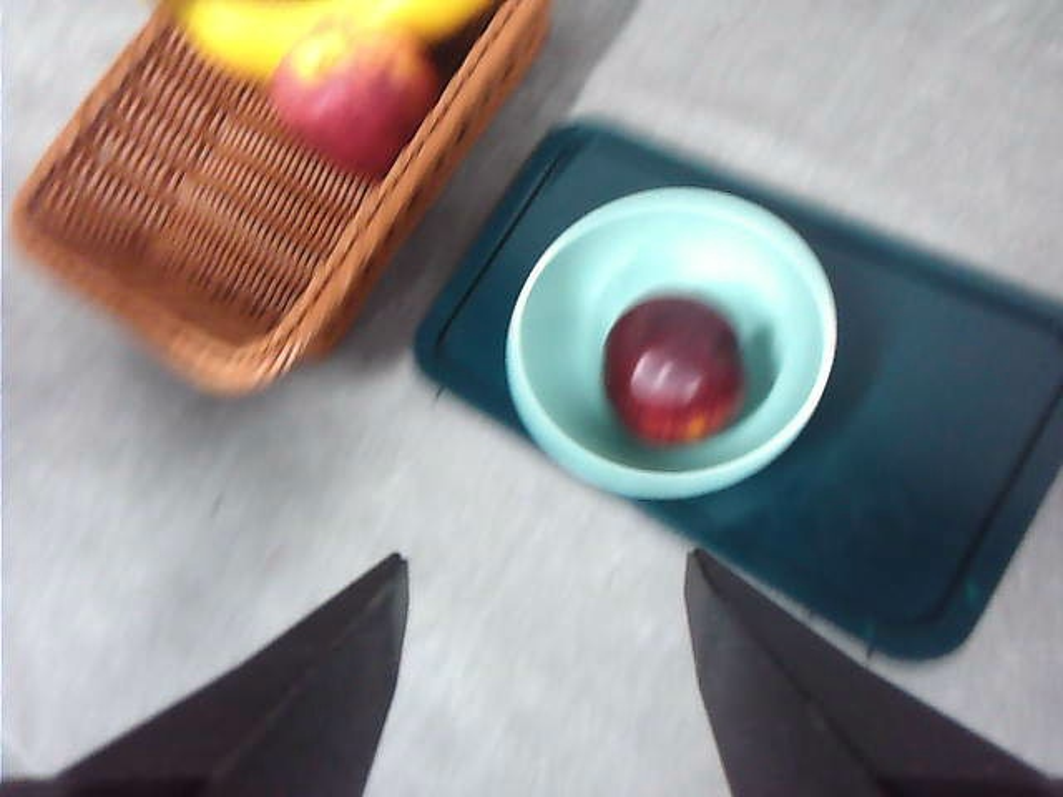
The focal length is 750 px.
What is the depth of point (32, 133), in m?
0.475
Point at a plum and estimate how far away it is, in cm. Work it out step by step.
Location: (670, 371)
Opposite edges: (674, 296), (674, 444)
Apparent size = 444 − 296 = 148 px
Real size ≈ 5.8 cm
Distance = focal length × real size / apparent size = 750 × 5.8 / 148 = 29.4 cm
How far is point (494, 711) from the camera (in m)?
0.314
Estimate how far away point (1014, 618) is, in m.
0.283
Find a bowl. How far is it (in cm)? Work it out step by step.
Location: (565, 332)
Opposite edges: (600, 487), (743, 200)
Apparent size = √((743 − 600)² + (487 − 200)²) = 321 px
Real size ≈ 12.5 cm
Distance = focal length × real size / apparent size = 750 × 12.5 / 321 = 29.2 cm
